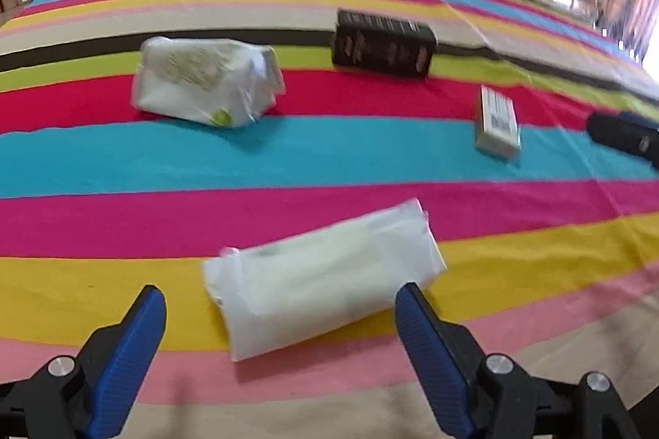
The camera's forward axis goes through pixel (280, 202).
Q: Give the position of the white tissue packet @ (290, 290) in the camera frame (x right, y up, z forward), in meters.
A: (0.004, -0.035, 0.135)
